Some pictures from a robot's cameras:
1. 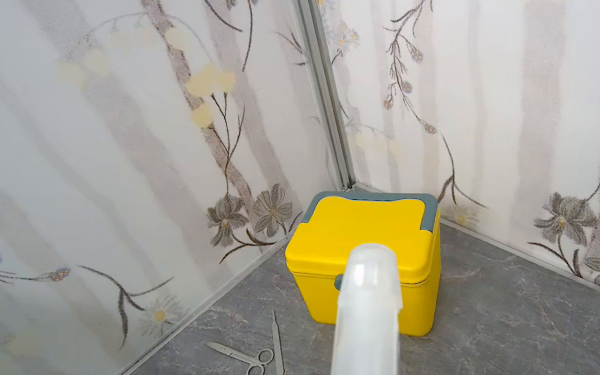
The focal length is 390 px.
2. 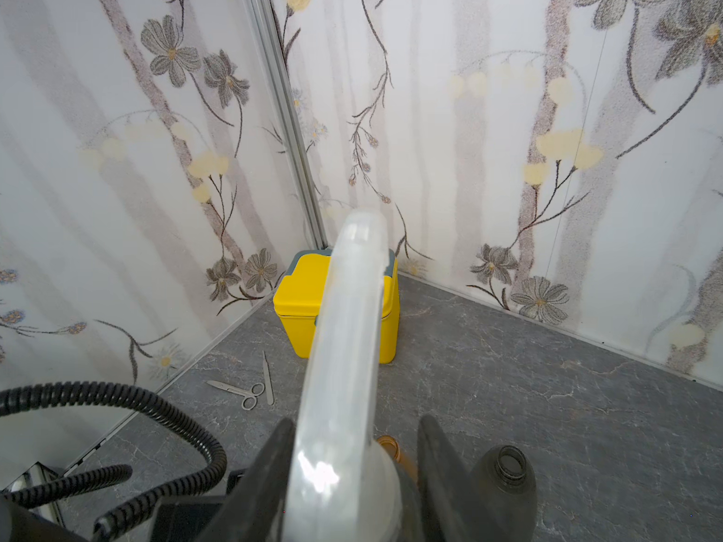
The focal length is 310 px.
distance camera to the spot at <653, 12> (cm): 35.8
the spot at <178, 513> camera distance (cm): 11.5
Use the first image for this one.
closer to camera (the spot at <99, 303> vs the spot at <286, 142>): spot at <99, 303>
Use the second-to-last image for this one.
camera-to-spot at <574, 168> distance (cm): 51.9
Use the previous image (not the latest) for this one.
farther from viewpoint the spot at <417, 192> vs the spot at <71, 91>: spot at <417, 192>
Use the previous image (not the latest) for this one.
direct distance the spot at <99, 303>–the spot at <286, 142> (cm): 43.0
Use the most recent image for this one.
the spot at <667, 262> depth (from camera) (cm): 47.9
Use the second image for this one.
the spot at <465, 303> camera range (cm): 69.0
